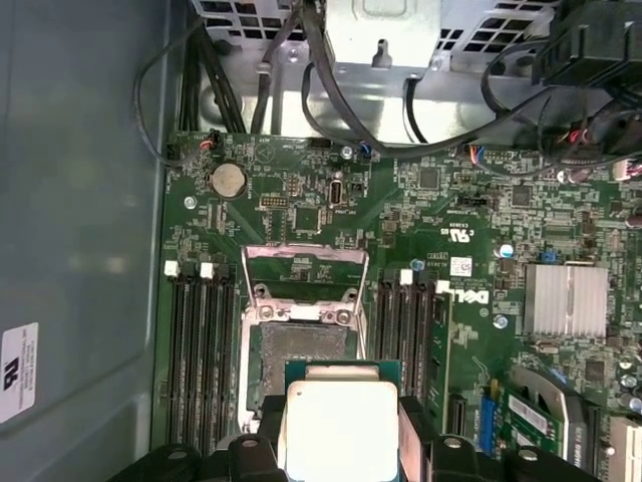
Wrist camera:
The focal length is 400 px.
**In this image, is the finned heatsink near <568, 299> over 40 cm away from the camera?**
No.

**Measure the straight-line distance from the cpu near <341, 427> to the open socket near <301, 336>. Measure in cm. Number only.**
9.5

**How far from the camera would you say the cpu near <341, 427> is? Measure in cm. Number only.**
14.9

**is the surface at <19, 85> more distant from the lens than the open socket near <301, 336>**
No.

